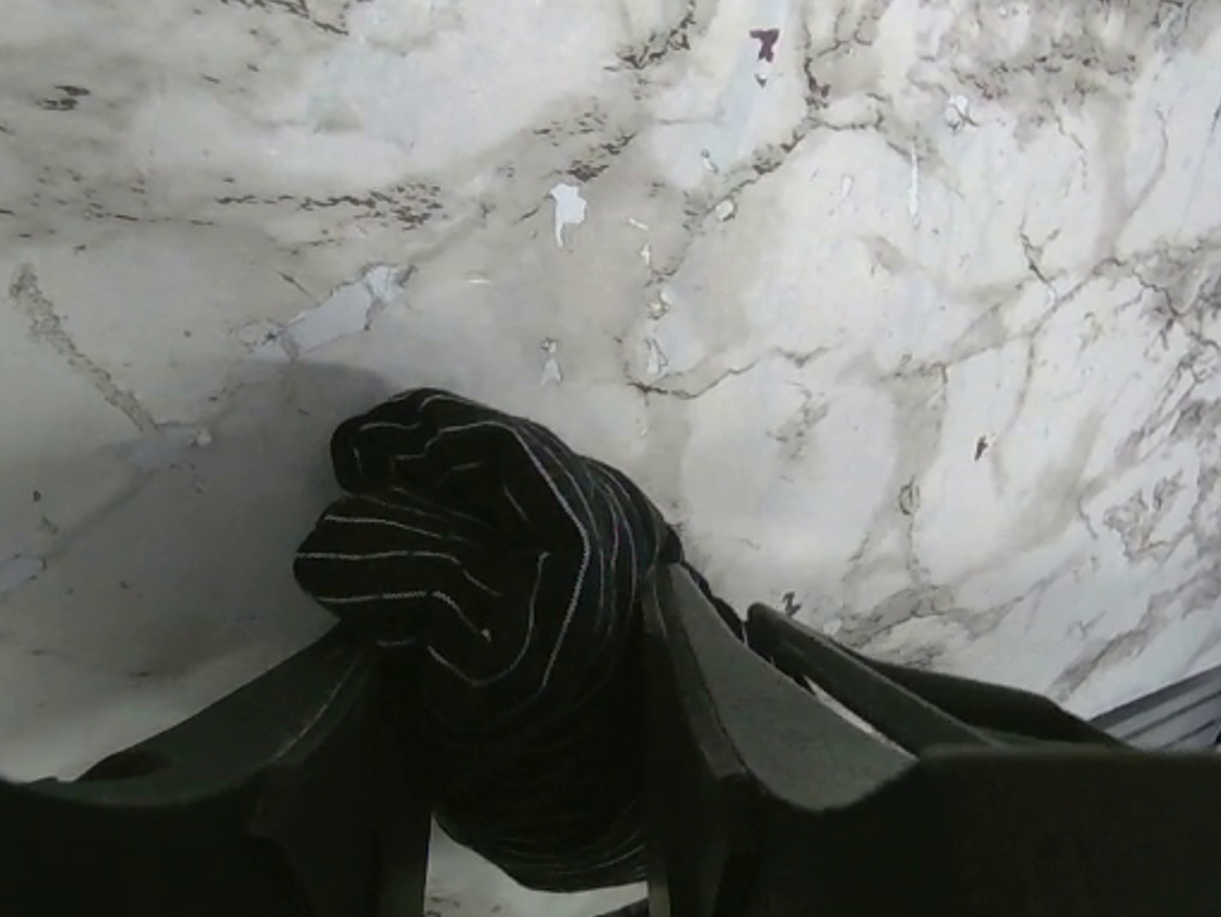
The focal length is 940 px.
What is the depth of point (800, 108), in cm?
17.1
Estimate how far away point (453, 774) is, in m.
0.130
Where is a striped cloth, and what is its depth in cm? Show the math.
Position in the image: (491, 551)
Edges: (455, 838), (503, 415)
Size in the image = √((503 − 455)² + (838 − 415)²) = 426 px
Physical size ≈ 6.3 cm
Distance from the camera = focal length × physical size / size in the image = 940 × 6.3 / 426 = 13.9 cm
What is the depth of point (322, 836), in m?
0.072
